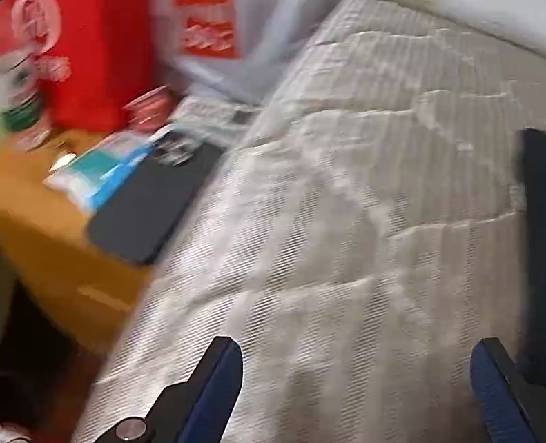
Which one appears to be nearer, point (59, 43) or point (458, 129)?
point (458, 129)

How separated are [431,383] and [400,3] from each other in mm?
413

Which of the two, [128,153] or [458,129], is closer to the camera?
[458,129]

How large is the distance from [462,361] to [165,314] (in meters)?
0.13

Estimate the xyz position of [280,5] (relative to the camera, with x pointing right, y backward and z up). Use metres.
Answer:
(-0.001, -0.439, 0.243)

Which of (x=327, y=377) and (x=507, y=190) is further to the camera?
(x=507, y=190)

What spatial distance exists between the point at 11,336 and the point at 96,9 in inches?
19.92

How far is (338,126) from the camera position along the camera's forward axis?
26.1 centimetres

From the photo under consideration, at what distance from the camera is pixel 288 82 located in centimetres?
29.5

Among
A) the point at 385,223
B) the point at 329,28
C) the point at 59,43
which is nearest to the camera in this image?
the point at 385,223

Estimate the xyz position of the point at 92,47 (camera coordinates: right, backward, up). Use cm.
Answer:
(-20.9, -41.6, 18.9)

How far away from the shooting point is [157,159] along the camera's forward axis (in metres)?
0.37

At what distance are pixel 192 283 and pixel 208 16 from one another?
362mm

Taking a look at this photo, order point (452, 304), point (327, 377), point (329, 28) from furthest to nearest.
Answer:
point (329, 28), point (452, 304), point (327, 377)

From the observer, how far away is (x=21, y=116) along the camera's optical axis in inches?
17.64

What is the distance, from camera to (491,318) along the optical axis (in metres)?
0.17

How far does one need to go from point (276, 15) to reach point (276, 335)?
39.2 centimetres

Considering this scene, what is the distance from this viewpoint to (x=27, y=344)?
1.911 ft

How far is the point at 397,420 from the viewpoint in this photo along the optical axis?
0.472ft

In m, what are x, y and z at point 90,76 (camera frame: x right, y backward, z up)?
(-0.217, -0.442, 0.164)

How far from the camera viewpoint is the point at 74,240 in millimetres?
392

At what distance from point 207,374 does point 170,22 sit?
473 millimetres

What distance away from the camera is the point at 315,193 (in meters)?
0.22
